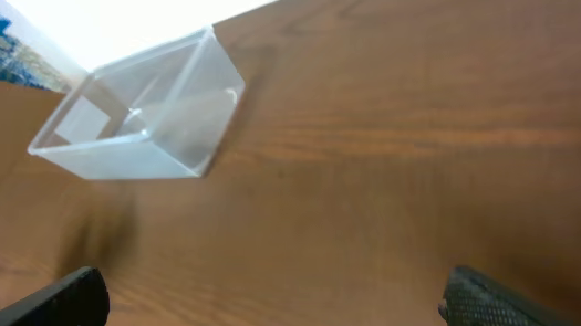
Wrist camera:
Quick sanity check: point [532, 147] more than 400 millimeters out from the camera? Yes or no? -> No
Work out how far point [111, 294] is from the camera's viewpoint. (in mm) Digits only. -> 388
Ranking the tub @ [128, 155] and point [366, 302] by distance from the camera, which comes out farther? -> tub @ [128, 155]
